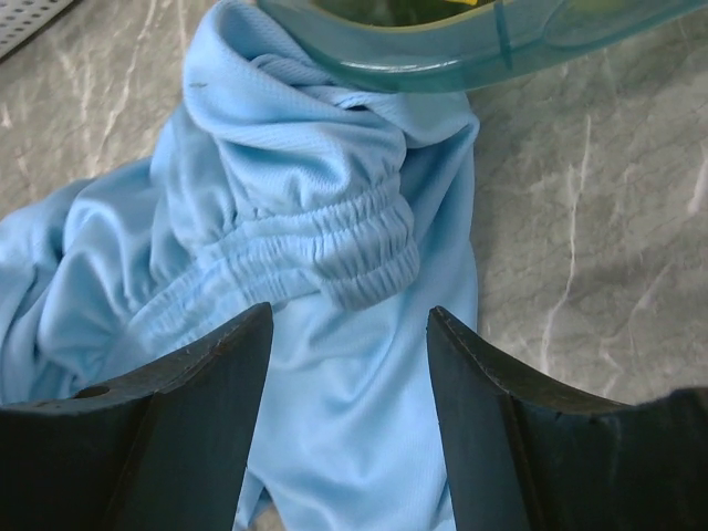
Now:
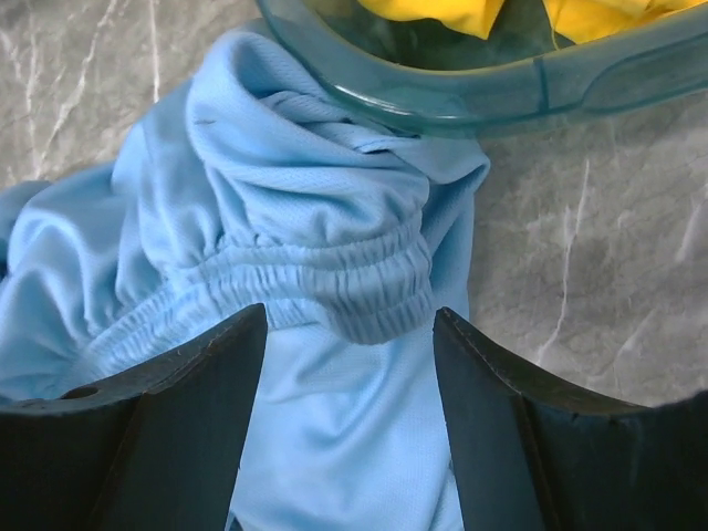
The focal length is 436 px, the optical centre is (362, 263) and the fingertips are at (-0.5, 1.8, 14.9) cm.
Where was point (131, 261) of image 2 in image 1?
[162, 242]
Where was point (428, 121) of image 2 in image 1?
[390, 72]
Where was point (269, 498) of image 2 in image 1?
[292, 466]
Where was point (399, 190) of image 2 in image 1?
[365, 148]
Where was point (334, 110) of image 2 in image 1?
[317, 72]
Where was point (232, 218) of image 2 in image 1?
[237, 193]
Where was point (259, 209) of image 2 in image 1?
[244, 177]
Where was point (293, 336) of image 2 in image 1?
[304, 304]
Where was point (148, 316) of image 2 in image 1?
[180, 293]
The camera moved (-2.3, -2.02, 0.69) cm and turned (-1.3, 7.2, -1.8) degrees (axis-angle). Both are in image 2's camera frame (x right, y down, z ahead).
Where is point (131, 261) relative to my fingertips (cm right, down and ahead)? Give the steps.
In image 1: (162, 242)
Lens distortion: small
With the camera's turn undone = (162, 242) rotated by (1.3, -7.2, 1.8) degrees = (92, 223)
Parallax in x = 92 - 131 = -39 px
Pixels from centre = 92 - 362 = -270 px
Depth = (focal length · move right - pixels from centre · move ahead) / parallax = (436 · (-2.3) - (-270) · 0.69) / (-39) = (-1002.8 - (-186.3)) / (-39) = -816.5 / (-39) = 20.9 cm
Right of the camera = (x - centre x) · depth / focal length = (131 - 362) · 20.9 / 436 = -11.1 cm
Down from the camera = (y - centre y) · depth / focal length = (261 - 263) · 20.9 / 436 = -0.1 cm
Offset = (right, down, depth) - fingertips = (-11.1, -0.1, 20.9) - (-0.5, 1.8, 14.9) = (-10.6, -1.9, 6.0) cm
Would the fingertips close on that exact spot? no
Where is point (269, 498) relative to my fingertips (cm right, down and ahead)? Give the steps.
In image 1: (292, 466)
Lens distortion: small
With the camera's turn undone = (292, 466) rotated by (1.3, -7.2, 1.8) degrees = (229, 457)
Parallax in y = 457 - 498 = -41 px
Pixels from centre = 457 - 263 = 194 px
Depth = (focal length · move down - pixels from centre · move ahead) / parallax = (436 · (-2.02) - 194 · 0.69) / (-41) = (-880.72 - 133.86) / (-41) = -1014.58 / (-41) = 24.7 cm
Right of the camera ≈ -5.4 cm
Down from the camera ≈ 13.5 cm
Offset = (right, down, depth) - fingertips = (-5.4, 13.5, 24.7) - (-0.5, 1.8, 14.9) = (-4.9, 11.7, 9.8) cm
Would the fingertips close on that exact spot? no
